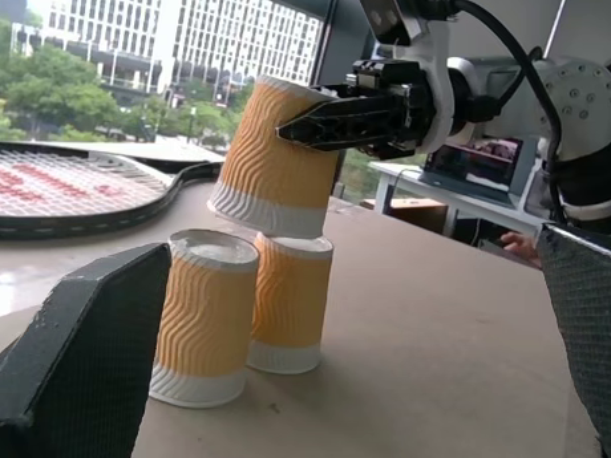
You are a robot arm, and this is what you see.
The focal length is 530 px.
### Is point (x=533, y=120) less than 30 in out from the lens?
yes

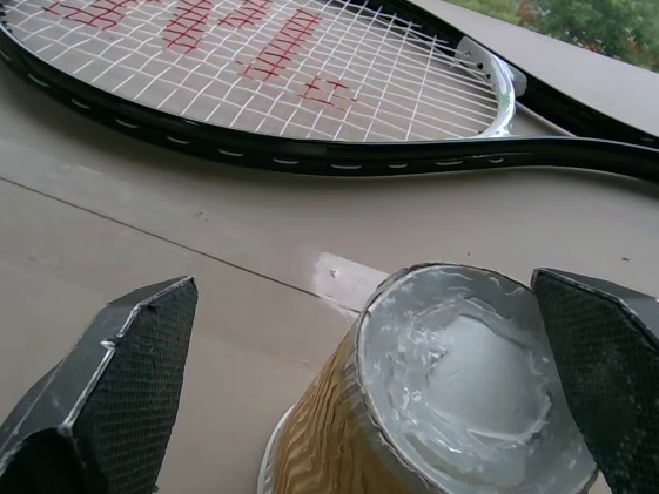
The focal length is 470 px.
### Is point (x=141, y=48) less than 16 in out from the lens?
yes

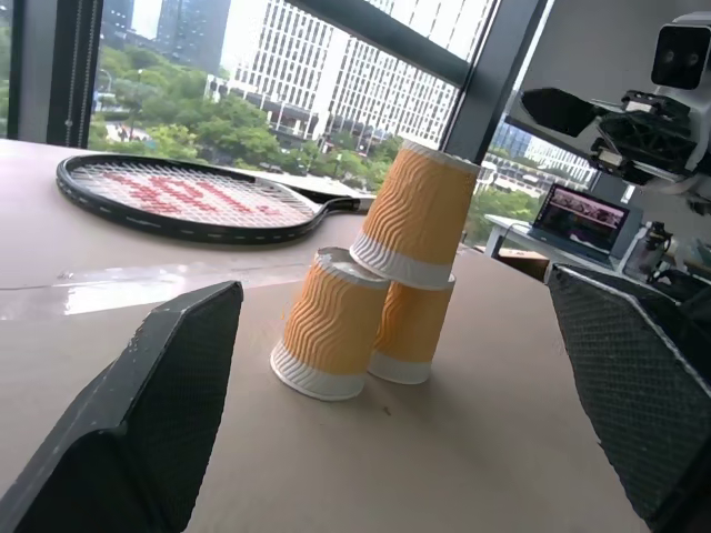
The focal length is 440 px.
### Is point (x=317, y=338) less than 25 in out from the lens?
yes

